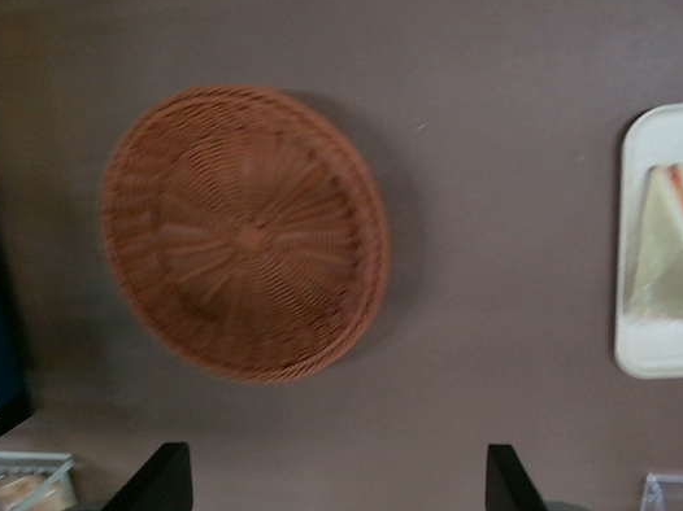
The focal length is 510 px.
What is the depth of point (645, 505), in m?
0.578
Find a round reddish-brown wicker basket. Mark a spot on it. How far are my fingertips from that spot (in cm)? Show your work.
Where the fingertips would meet: pixel (342, 452), depth ≈ 16.3 cm
Round reddish-brown wicker basket: pixel (244, 228), depth ≈ 52.1 cm
Ahead = object depth − fingertip depth = 52.1 − 16.3 = 35.8 cm
Right of the fingertips ≈ -12.8 cm
Down from the fingertips ≈ -11.6 cm
Straight-line distance = √(ahead² + right² + down²) = √(35.8² + (-12.8)² + (-11.6)²) = 39.7 cm
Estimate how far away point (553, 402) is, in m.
0.553
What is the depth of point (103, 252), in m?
0.568
